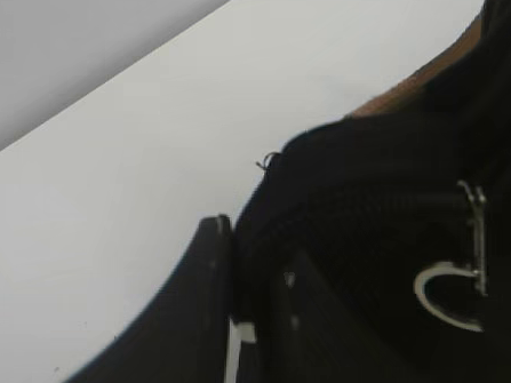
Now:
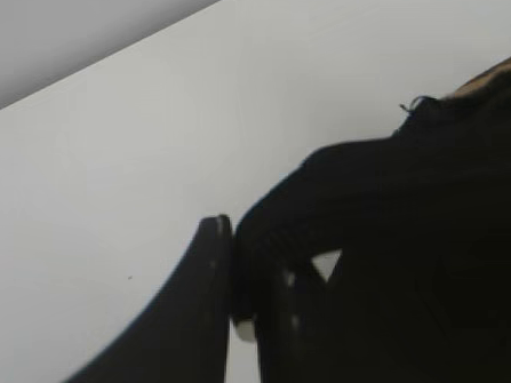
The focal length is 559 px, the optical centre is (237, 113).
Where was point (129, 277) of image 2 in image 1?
[49, 367]
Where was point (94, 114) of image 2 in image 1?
out of view
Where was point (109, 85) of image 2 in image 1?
[11, 168]
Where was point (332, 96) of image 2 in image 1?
[236, 145]
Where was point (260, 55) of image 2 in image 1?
[162, 115]
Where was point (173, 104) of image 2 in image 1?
[80, 177]
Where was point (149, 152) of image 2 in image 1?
[59, 231]
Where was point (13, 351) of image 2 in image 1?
out of view
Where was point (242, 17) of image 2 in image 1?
[142, 80]
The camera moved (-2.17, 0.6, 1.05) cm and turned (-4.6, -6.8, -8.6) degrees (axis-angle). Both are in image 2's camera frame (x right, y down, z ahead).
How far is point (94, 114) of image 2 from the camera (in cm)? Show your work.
Match in image 1: out of view, so can't triangulate
Depth by eye ≈ 41.0 cm
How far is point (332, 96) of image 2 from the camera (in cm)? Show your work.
Match in image 1: (236, 145)
Lens distortion: small
Corrected for the turn = (236, 145) rotated by (4.6, 6.8, 8.6) degrees = (301, 105)
Parallax in x = 301 - 332 = -31 px
Pixels from centre = 301 - 237 = 64 px
Depth = (focal length * move right - pixels from centre * move ahead) / parallax = (559 * (-2.17) - 64 * 1.05) / (-31) = (-1213.03 - 67.2) / (-31) = -1280.23 / (-31) = 41.3 cm
